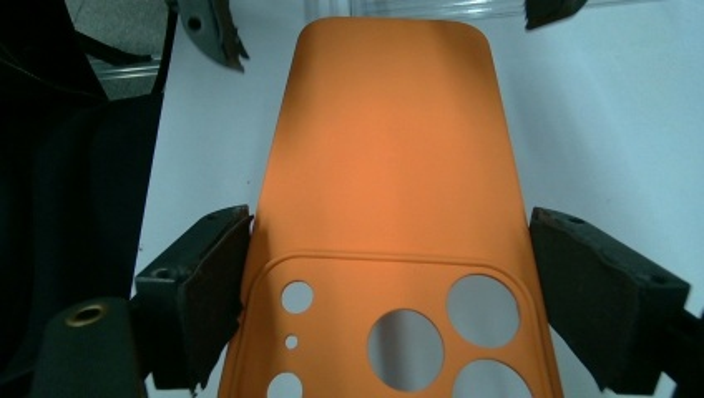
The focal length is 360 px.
Question: What's the z-distance of the point at x=474, y=110 from the camera (millimetres)?
Answer: 109 millimetres

Question: How far does the point at x=460, y=201 sit from the point at x=132, y=163 (millimetres)?
Answer: 292 millimetres

Question: Tell me if the point at x=288, y=160 is beyond 200 millimetres from the camera.
Answer: no

